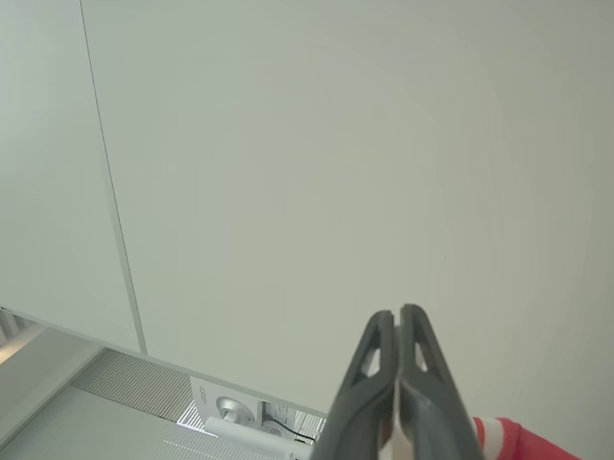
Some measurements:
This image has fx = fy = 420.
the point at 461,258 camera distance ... 25.6 inches
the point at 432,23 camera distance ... 20.6 inches
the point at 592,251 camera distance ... 22.1 inches
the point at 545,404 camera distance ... 28.3 inches
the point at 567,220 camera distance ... 21.9 inches
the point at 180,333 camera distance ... 39.0 inches
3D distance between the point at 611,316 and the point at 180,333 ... 34.0 inches
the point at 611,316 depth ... 23.3 inches
